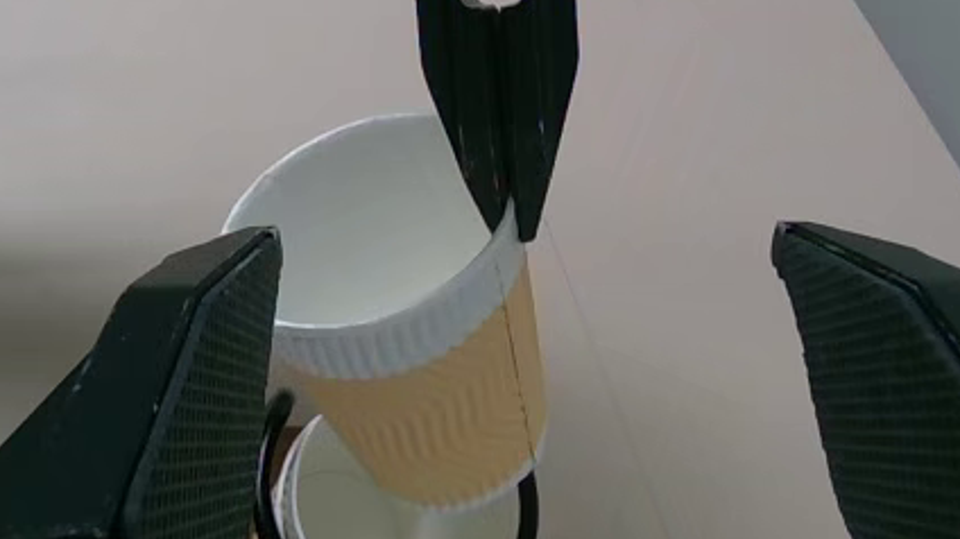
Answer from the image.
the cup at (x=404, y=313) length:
11 cm
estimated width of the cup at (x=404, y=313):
6 cm
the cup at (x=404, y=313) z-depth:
18 cm
